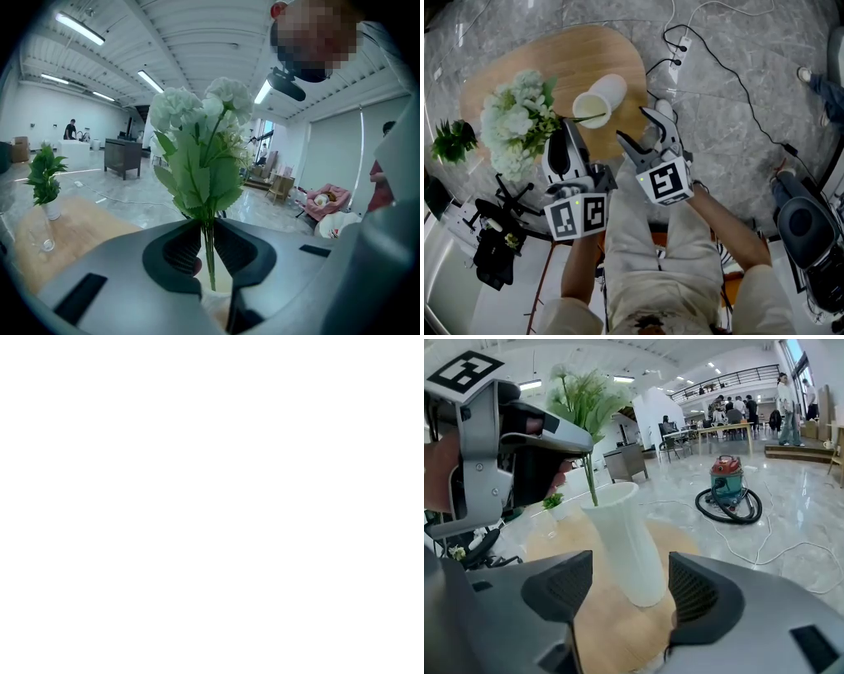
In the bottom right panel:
Input: how much further is the vacuum cleaner at pixel (728, 484) than the vase at pixel (627, 537) from the cam
No need to be exact.
Output: roughly 81 cm
Input: Give an estimate of the distance between the vase at pixel (627, 537) and the spot at (529, 476). No need to be exact.
Output: roughly 13 cm
Input: Estimate the distance from the camera to the spot at (519, 500). No need to be exact.
Output: roughly 11 cm
Input: Depth to the spot at (684, 520), please. No need to be exact.
Output: roughly 114 cm
Input: how much behind the spot at (687, 454) is the spot at (654, 456)
No need to be exact.
Output: roughly 129 cm
Input: Where along the depth axis is the spot at (678, 491), counting from the camera? No need to be exact.
Output: roughly 167 cm
Input: Checking: how far is the vacuum cleaner at pixel (728, 484) from the spot at (654, 456)? No need to be exact.
Output: roughly 429 cm
Input: I want the one farther from the camera, the spot at (639, 519) or the spot at (529, 476).
Output: the spot at (639, 519)
